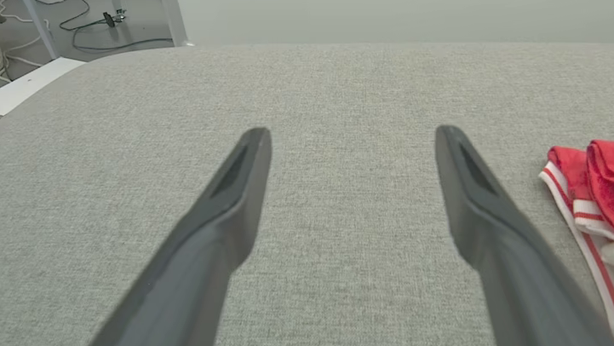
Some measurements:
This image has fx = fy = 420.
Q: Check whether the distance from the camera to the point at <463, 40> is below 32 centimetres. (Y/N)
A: N.
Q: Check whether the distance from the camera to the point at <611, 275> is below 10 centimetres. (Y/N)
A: N.
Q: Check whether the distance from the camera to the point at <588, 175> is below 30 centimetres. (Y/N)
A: Y.
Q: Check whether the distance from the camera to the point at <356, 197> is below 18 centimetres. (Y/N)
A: N.
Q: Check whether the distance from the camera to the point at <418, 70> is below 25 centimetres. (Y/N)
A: N.
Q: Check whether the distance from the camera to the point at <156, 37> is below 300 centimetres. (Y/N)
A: Y.
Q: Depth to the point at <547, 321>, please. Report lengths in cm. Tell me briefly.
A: 6.3 centimetres, roughly.
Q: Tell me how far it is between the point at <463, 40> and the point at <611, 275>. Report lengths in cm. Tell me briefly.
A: Roughly 53.0 centimetres in a straight line.
